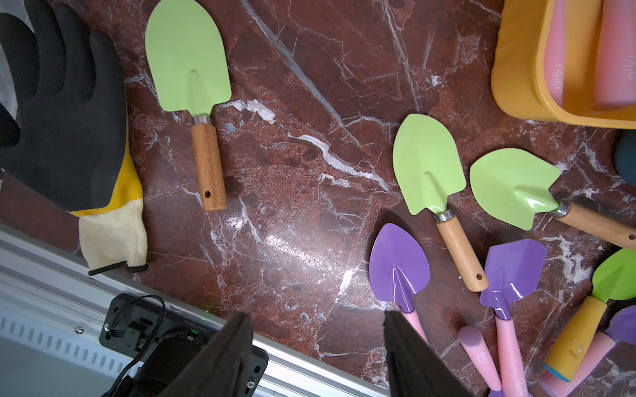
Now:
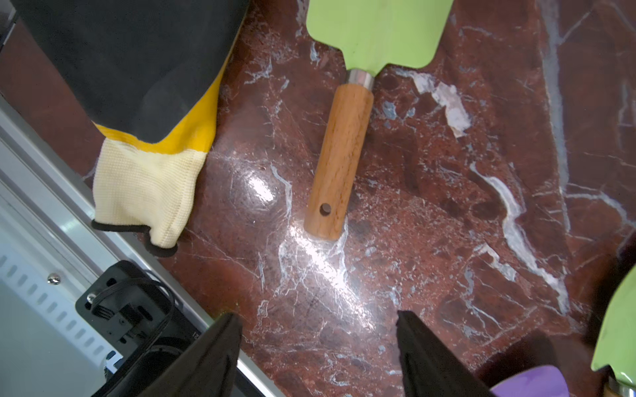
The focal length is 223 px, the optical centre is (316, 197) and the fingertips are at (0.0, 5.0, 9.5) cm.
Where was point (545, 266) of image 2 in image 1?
[360, 169]
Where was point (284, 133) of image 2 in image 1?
[180, 166]
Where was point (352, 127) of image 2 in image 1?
[203, 146]
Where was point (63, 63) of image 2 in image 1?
[40, 186]
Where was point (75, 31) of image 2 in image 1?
[40, 166]
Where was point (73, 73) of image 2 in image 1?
[47, 190]
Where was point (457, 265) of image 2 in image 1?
[315, 193]
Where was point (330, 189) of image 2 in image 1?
[205, 182]
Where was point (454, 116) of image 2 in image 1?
[264, 114]
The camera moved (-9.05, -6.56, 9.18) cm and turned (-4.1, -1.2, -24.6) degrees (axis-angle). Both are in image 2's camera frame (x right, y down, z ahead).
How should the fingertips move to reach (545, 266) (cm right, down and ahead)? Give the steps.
In image 1: (360, 169)
Lens distortion: small
Without the rotation = (360, 169) rotated by (4.1, 1.2, 24.6) degrees = (376, 175)
Shift in x = 376 − 545 = -169 px
Pixels from centre = 376 − 316 = 60 px
Depth = (focal length × move right − pixels from centre × move ahead) ÷ shift = (223 × (-9.05) − 60 × 9.18) ÷ (-169) = (-2018.15 − 550.8) ÷ (-169) = -2568.95 ÷ (-169) = 15.2 cm
Right of the camera ≈ 15.6 cm
Down from the camera ≈ 4.5 cm
From the fingertips = (right, down, depth) − fingertips = (15.6, 4.5, 15.2) − (0.0, 5.0, 9.5) = (15.6, -0.5, 5.7) cm
Between the fingers? no
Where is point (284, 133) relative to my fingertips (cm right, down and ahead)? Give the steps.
In image 1: (180, 166)
Lens distortion: small
Without the rotation = (180, 166) rotated by (4.1, 1.2, 24.6) degrees = (212, 97)
Shift in x = 212 − 284 = -72 px
Pixels from centre = 212 − 316 = -104 px
Depth = (focal length × move right − pixels from centre × move ahead) ÷ shift = (223 × (-9.05) − (-104) × 9.18) ÷ (-72) = (-2018.15 − (-954.72)) ÷ (-72) = -1063.43 ÷ (-72) = 14.8 cm
Right of the camera ≈ -2.1 cm
Down from the camera ≈ -3.9 cm
From the fingertips = (right, down, depth) − fingertips = (-2.1, -3.9, 14.8) − (0.0, 5.0, 9.5) = (-2.1, -8.9, 5.3) cm
Between the fingers? no
